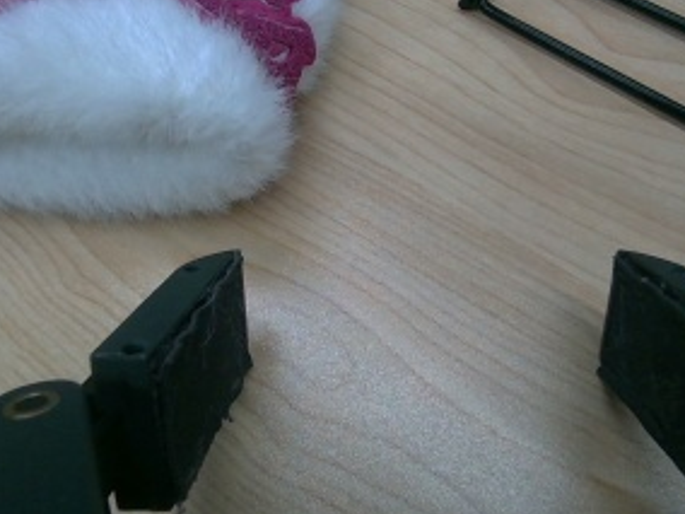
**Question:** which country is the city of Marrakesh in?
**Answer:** Marrakesh is in Morocco.

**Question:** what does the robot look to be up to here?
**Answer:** The open gripper is over a table near a fluffy white and magenta item, possibly about to pick something up.

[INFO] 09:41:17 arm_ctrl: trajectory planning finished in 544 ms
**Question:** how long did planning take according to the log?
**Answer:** 544 ms

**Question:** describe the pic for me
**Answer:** Two black gripper fingers are held apart over a light wood-grain surface, with something furry and white with magenta fabric on one side and thin black rods on the other.

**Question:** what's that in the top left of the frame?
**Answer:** a fluffy white item with magenta fabric

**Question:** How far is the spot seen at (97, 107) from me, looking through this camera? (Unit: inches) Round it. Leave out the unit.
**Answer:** 4

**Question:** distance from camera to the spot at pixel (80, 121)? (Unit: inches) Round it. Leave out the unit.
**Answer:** 4

